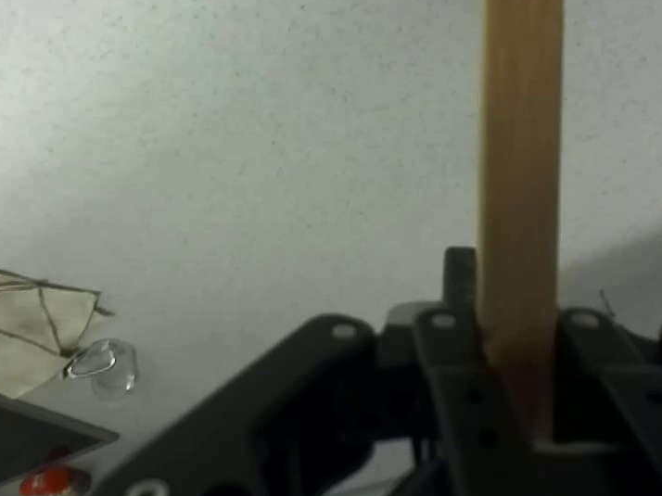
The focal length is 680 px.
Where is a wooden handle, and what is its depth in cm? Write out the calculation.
Position in the image: (515, 68)
Endpoints: (481, 149), (558, 151)
Apparent size = √((558 − 481)² + (151 − 149)²) = 77 px
Real size ≈ 1.3 cm
Distance from the camera = focal length × real size ÷ apparent size = 680 × 1.3 ÷ 77 = 11.5 cm
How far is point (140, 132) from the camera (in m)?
0.397
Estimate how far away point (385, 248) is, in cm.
49.4
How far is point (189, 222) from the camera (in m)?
0.468
